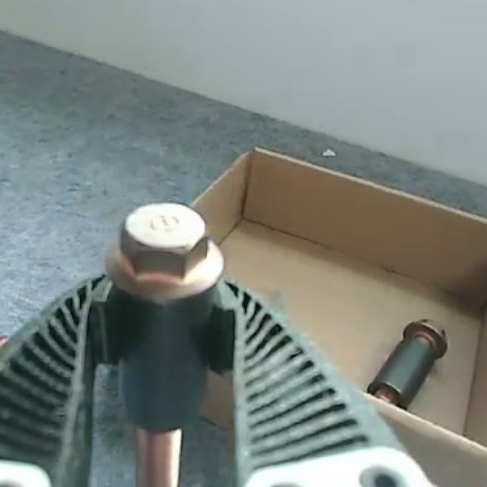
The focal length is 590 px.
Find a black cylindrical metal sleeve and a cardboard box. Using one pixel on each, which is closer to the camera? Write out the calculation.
Black cylindrical metal sleeve: at (164, 365), depth ≈ 11.2 cm
Cardboard box: at (359, 258), depth ≈ 35.0 cm
Depths: 11.2 < 35.0
Closer to the camera: black cylindrical metal sleeve
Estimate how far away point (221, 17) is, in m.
0.503
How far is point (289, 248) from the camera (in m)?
0.354
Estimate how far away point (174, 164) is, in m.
0.433
